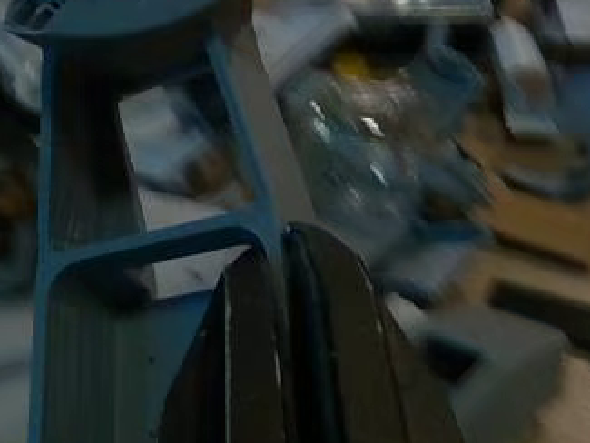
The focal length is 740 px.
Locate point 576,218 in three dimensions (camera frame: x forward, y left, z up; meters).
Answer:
(0.370, -0.134, 0.002)

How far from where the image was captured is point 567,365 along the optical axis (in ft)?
0.99

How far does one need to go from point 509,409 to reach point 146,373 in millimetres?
175

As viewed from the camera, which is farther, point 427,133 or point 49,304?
point 427,133

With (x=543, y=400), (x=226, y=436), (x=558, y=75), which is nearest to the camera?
(x=226, y=436)

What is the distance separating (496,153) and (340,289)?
13.68 inches

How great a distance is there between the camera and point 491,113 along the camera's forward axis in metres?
0.44

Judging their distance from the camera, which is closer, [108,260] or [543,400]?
[108,260]

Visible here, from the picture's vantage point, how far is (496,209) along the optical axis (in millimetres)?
374

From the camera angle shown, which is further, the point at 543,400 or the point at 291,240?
the point at 543,400

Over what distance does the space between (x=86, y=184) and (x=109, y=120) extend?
0.02 meters

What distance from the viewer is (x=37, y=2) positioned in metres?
0.11

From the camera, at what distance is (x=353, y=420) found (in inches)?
2.83

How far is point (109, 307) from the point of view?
12.5 centimetres

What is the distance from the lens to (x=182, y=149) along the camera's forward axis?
1.013 feet

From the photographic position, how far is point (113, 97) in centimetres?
13.8

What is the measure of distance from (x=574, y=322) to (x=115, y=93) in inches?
9.52

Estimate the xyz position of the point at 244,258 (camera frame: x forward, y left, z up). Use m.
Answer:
(0.099, 0.007, -0.005)

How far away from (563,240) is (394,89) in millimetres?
111

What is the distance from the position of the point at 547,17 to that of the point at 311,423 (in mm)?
431

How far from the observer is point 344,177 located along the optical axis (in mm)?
334

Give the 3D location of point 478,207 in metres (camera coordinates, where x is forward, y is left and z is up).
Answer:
(0.350, -0.083, 0.007)

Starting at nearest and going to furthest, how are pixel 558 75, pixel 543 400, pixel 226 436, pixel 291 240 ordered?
pixel 226 436, pixel 291 240, pixel 543 400, pixel 558 75
